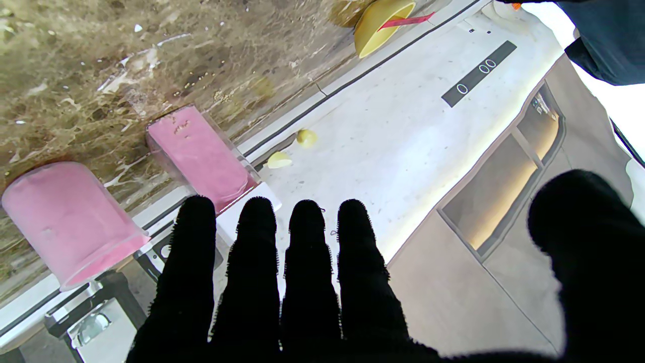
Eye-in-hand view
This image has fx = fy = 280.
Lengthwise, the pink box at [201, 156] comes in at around 4 inches.
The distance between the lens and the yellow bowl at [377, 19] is 14 inches.
